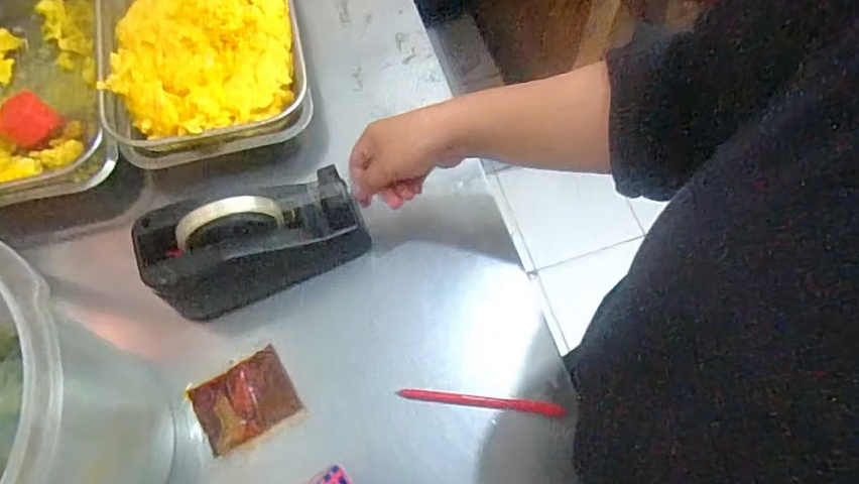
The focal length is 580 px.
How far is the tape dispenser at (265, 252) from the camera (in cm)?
53.8
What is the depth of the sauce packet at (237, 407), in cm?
53.5
